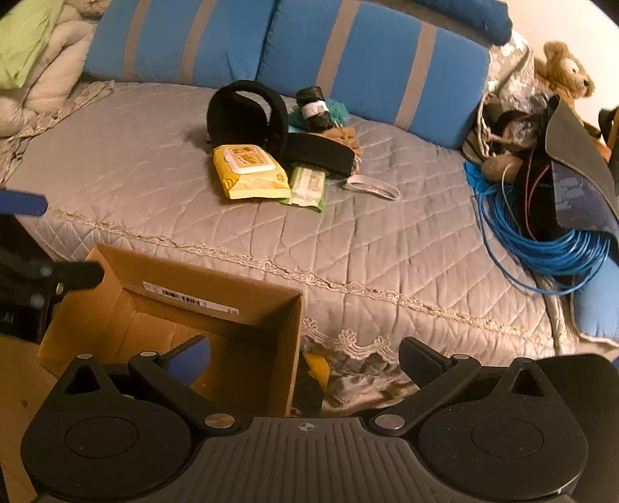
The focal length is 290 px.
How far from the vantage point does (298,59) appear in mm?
576

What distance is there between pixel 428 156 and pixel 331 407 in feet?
1.911

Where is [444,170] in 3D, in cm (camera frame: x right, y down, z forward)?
(30.3, -21.4, 56.1)

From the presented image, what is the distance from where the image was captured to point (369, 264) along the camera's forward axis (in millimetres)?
355

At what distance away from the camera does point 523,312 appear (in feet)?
1.197

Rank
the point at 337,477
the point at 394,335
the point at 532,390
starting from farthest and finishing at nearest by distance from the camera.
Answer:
the point at 394,335 → the point at 532,390 → the point at 337,477

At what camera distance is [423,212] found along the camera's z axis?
44.0cm

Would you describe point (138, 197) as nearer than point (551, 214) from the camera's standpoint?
Yes

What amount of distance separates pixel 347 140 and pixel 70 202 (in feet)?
1.530

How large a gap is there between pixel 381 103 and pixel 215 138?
0.428 metres

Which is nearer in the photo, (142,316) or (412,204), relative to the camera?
(142,316)

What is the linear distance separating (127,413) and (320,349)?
0.334m

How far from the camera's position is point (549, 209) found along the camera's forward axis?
1.331 ft

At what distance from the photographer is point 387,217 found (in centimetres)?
40.9

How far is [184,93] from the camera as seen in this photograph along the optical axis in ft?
1.979

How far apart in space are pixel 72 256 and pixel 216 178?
0.866ft

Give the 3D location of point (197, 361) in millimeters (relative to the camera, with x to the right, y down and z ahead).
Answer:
(-48, 42, 118)

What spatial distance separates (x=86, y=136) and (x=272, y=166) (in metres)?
0.442

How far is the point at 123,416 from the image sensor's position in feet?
0.178

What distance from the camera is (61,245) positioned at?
333mm

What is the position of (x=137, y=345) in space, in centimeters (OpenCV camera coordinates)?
(-23.9, 11.0, 35.1)

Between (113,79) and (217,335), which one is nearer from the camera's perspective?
(217,335)

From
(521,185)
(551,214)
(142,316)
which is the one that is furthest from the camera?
(521,185)
